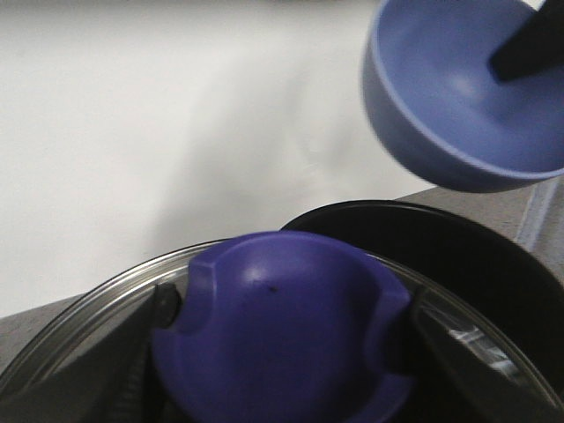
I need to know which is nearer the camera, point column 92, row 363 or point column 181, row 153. Point column 92, row 363
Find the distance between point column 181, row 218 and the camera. 44.6 cm
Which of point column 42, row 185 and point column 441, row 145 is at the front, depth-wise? Point column 441, row 145
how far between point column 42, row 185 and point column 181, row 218 13.0 cm
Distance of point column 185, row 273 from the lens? 18.5 cm
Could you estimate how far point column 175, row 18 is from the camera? 35.4 cm
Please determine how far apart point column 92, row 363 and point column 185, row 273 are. 11.0 cm
